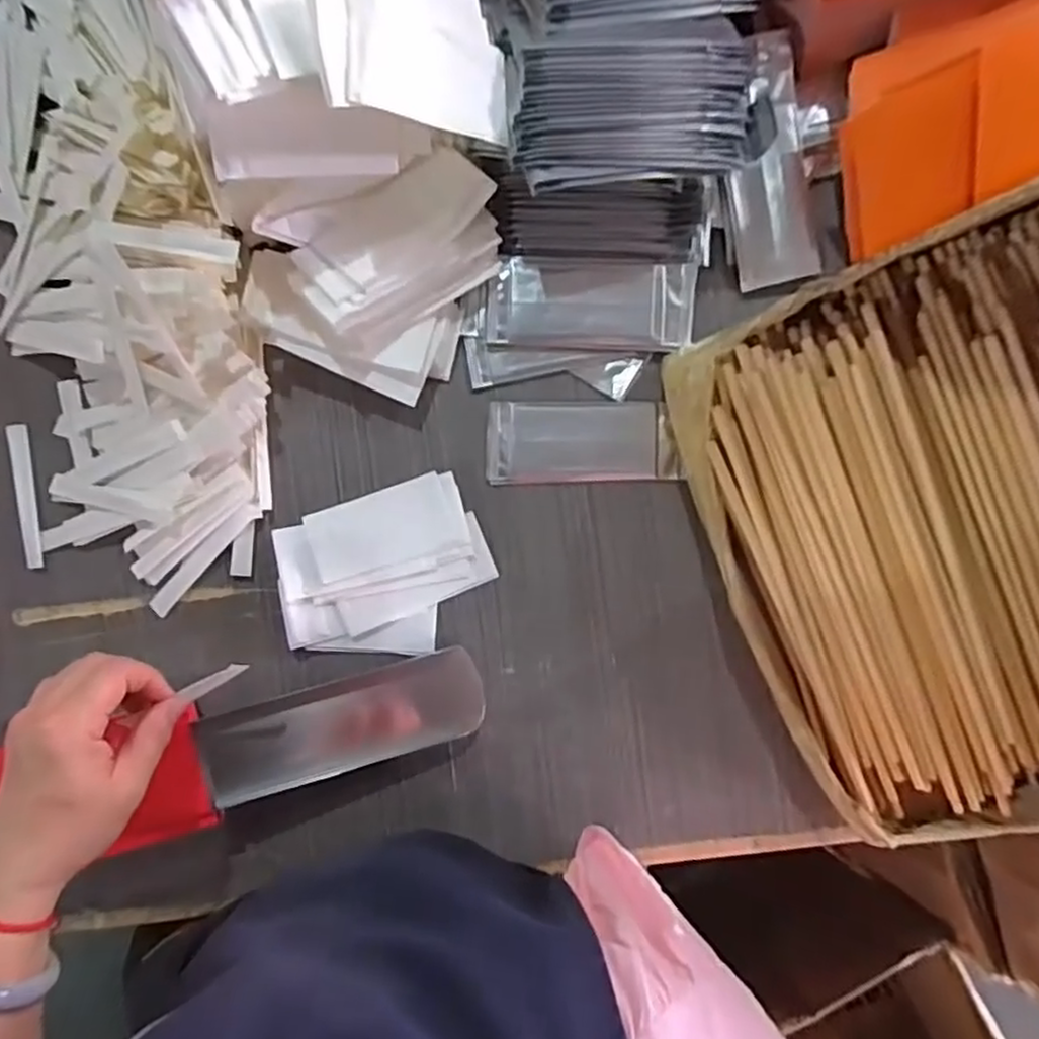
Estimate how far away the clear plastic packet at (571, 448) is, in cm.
44.2
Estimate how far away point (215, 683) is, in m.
0.39
